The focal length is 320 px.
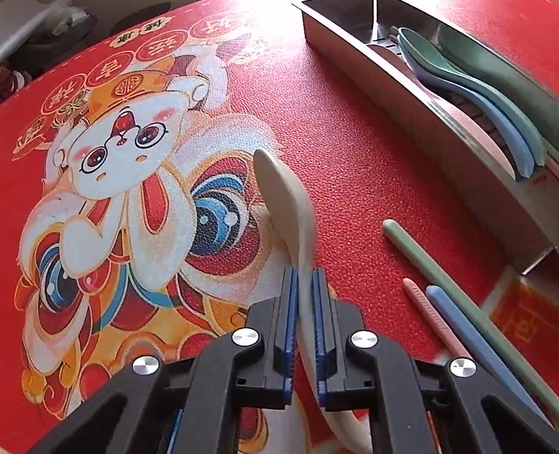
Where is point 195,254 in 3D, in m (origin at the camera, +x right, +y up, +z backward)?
(-0.044, -0.015, -0.165)

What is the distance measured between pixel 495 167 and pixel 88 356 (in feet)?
0.718

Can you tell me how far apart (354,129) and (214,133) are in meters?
0.096

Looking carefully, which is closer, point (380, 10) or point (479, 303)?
point (479, 303)

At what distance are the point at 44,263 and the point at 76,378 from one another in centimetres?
8.8

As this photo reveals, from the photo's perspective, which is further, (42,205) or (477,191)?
(42,205)

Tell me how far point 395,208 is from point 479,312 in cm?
6.8

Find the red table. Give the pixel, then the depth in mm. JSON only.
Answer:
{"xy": [342, 137], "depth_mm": 192}

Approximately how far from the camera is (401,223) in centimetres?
15.4

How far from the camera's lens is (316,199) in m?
0.170

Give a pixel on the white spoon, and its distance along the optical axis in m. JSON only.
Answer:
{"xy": [286, 205], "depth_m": 0.146}

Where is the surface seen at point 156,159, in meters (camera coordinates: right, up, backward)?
(-0.086, 0.045, -0.210)

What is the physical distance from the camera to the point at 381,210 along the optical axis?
15.9cm

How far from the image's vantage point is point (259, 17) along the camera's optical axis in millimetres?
318

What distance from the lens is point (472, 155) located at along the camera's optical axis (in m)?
0.126

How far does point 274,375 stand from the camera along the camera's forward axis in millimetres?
74

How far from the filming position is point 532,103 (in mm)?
148

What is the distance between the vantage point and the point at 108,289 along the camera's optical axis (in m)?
0.161

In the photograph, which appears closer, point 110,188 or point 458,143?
point 458,143
